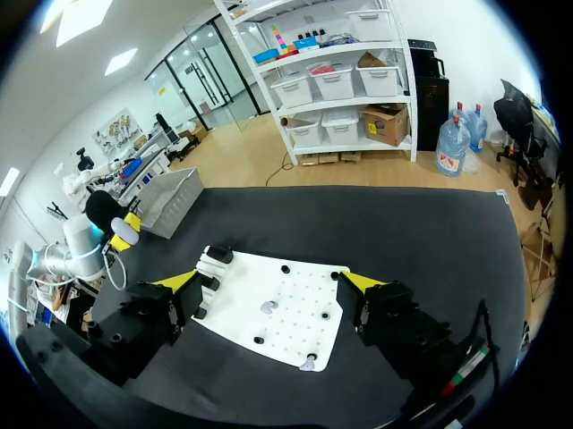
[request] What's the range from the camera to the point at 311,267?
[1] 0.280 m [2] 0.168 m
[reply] [1]
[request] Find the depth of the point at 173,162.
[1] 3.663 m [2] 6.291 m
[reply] [1]
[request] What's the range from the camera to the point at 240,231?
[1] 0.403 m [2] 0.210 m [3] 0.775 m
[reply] [1]
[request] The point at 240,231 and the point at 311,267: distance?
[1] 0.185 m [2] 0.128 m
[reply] [1]
